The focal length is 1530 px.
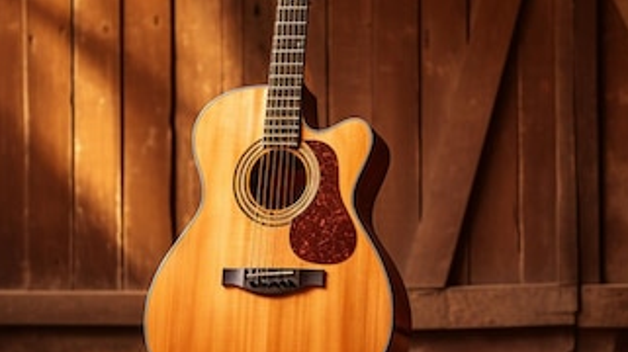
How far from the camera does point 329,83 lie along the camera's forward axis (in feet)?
15.0

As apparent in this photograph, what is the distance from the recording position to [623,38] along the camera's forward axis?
4491mm

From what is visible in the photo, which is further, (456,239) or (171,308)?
(456,239)

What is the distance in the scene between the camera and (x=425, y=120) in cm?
454

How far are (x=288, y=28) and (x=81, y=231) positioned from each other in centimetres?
120

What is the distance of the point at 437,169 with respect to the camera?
451 cm

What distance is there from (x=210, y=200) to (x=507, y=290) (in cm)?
115

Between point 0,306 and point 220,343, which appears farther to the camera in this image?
point 0,306

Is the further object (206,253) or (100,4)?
(100,4)

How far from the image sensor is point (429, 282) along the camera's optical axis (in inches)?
177

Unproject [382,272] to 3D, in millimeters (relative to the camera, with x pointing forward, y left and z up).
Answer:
(3536, -158, -223)

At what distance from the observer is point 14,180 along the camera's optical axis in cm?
468

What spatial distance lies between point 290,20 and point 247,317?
29.6 inches

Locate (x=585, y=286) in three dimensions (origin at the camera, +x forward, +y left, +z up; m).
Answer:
(4.44, -0.79, -0.32)

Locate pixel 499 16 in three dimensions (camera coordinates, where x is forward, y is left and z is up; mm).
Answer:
(4488, -549, 471)

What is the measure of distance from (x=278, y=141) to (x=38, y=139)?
125cm

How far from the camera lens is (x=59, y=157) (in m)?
4.66

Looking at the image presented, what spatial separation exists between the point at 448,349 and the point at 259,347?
1.08m

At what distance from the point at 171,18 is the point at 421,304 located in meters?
1.14

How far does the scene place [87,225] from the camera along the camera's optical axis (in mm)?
4644

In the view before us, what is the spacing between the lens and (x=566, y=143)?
14.7 ft
